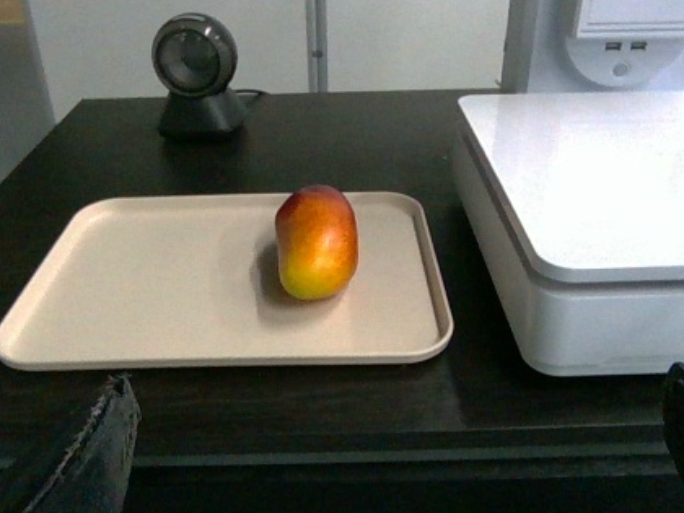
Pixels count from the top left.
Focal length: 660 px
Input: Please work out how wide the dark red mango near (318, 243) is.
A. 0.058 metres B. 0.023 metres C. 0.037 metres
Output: A
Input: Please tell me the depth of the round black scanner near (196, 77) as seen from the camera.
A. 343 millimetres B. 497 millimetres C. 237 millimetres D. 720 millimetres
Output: D
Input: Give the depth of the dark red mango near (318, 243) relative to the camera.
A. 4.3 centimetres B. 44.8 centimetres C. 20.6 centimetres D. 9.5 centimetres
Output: B
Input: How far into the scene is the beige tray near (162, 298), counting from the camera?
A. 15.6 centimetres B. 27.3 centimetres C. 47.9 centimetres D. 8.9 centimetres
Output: C
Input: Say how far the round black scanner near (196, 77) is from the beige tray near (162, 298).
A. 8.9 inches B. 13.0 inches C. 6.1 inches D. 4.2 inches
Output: B
